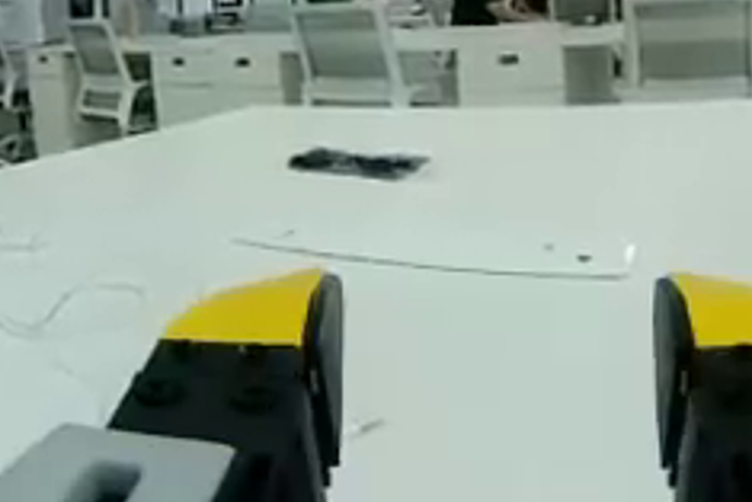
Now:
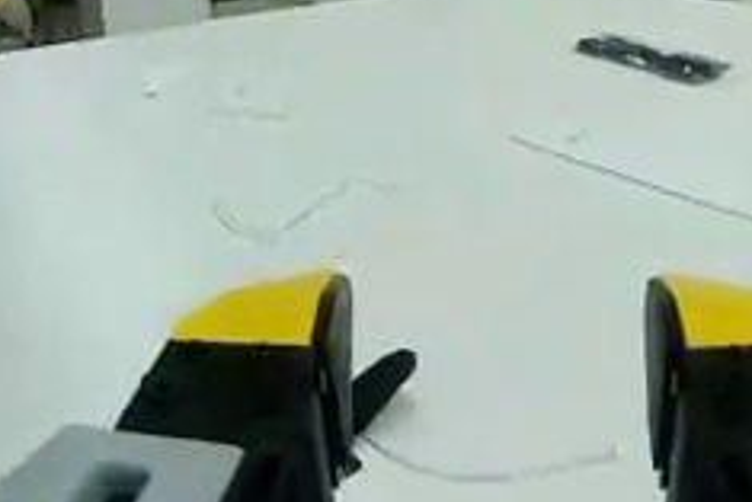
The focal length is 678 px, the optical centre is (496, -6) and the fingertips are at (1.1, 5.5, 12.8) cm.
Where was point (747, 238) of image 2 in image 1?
[453, 283]
